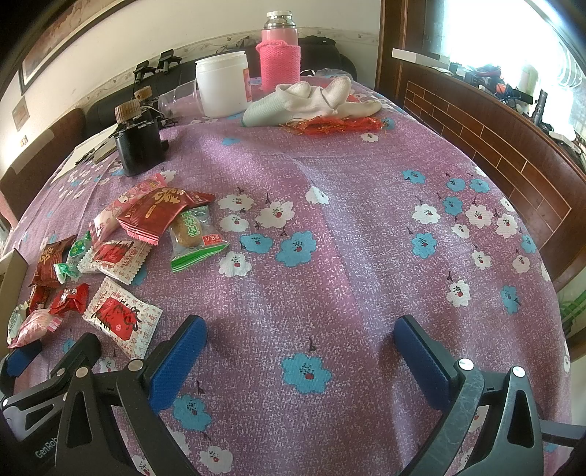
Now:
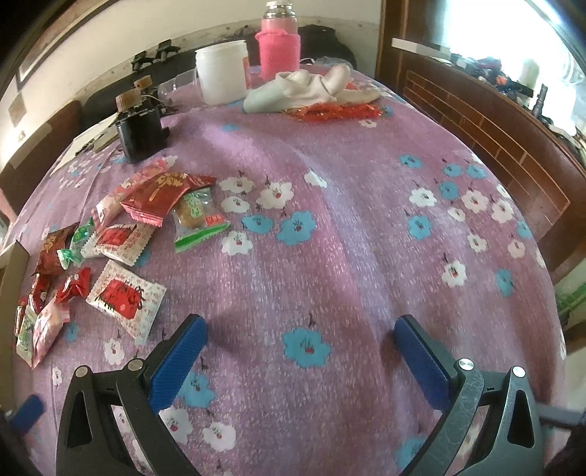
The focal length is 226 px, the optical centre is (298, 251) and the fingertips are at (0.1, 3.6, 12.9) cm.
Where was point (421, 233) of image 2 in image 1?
[424, 251]
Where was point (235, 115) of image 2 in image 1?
[235, 128]
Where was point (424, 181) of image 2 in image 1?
[427, 197]
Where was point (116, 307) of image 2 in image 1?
[112, 327]
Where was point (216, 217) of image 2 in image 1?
[214, 236]
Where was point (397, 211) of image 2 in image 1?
[400, 229]
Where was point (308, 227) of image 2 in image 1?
[309, 247]
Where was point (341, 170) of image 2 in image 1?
[342, 187]
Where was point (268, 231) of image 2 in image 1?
[267, 251]
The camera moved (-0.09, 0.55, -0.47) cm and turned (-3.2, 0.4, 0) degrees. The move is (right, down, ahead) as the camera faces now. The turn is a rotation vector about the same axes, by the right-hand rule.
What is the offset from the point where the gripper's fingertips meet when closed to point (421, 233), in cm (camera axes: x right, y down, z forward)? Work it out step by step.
In image 1: (424, 251)
Lens distortion: too large to triangulate
Estimated depth ≈ 14.4 cm
Right of the camera ≈ 8.8 cm
Down from the camera ≈ -1.3 cm
From the fingertips = (right, down, depth) - fingertips = (8.8, -1.3, 14.4) - (0.1, 3.6, 12.9) = (8.7, -4.9, 1.5) cm
Between the fingers? no
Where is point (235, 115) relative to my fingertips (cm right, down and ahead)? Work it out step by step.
In image 1: (235, 128)
Lens distortion: too large to triangulate
Estimated depth ≈ 23.0 cm
Right of the camera ≈ -7.6 cm
Down from the camera ≈ -16.5 cm
From the fingertips = (right, down, depth) - fingertips = (-7.6, -16.5, 23.0) - (0.1, 3.6, 12.9) = (-7.7, -20.1, 10.1) cm
Between the fingers? no
